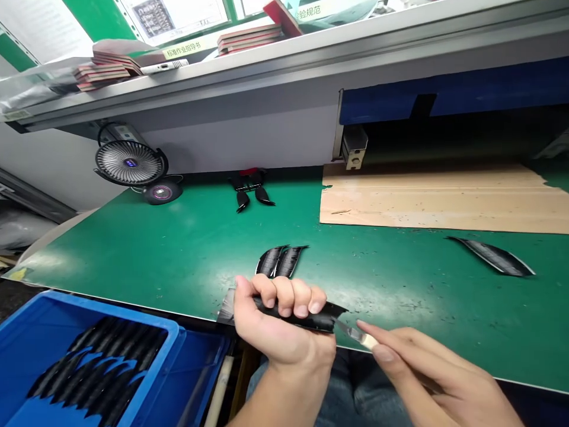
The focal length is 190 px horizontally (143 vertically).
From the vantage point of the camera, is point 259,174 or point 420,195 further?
point 259,174

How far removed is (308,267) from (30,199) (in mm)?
2361

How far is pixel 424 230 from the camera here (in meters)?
0.43

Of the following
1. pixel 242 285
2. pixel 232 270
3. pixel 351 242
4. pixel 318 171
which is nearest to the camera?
pixel 242 285

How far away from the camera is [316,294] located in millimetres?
187

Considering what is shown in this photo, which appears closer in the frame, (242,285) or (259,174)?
(242,285)

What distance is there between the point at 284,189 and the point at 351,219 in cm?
23.7

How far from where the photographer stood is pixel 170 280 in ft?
1.25

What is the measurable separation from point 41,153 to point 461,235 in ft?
8.47

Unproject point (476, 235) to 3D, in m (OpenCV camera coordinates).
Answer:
(0.374, 0.056, 0.417)

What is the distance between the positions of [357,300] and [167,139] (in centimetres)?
86.1

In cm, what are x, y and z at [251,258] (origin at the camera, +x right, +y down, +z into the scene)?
(-7.3, 12.9, 40.2)

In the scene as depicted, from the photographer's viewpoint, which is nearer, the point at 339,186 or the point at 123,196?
the point at 339,186

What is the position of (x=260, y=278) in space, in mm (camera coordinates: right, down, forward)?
(-28, 94, 207)

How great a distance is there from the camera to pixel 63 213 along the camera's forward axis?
138.4 cm

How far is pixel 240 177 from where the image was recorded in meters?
0.68

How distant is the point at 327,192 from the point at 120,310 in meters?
0.61

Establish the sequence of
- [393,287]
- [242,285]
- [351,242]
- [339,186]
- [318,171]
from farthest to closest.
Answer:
[318,171] > [339,186] > [351,242] > [393,287] > [242,285]

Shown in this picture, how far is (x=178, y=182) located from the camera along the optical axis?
2.426ft

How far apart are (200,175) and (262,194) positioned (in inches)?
14.80

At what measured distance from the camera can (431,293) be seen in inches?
13.15

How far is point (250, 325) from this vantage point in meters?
0.16

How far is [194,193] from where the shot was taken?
0.67 meters
